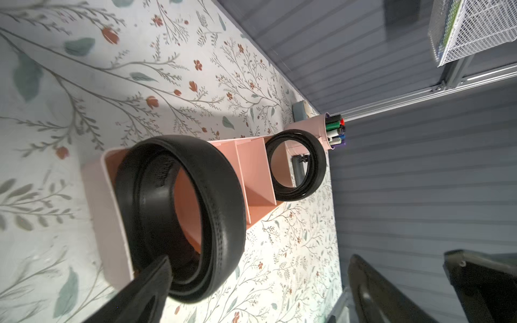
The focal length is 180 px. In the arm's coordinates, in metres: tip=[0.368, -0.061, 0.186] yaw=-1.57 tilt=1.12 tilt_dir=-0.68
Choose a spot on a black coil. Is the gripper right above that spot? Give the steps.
Black coil: at (218, 210)
Spot straight below the gripper: (219, 257)
Error right in the image ~ -0.007 m
Error up in the image ~ 0.026 m
Image right, in the arm's axes = (cos(yaw), sin(yaw)) = (cos(-1.57), sin(-1.57)) = (0.001, -1.000)
Image up, in the arm's axes = (-sin(yaw), cos(yaw)) = (1.000, 0.001)
Move = error right * image right + error up * image up = -0.007 * (0.001, -1.000) + 0.026 * (1.000, 0.001) = (0.026, 0.007) m
New position = tip + move = (0.368, -0.061) + (0.026, 0.007) = (0.394, -0.054) m
Length of the move = sqrt(0.026**2 + 0.007**2) = 0.027 m
Lined up (within 0.02 m)? 0.027 >= 0.02, so no
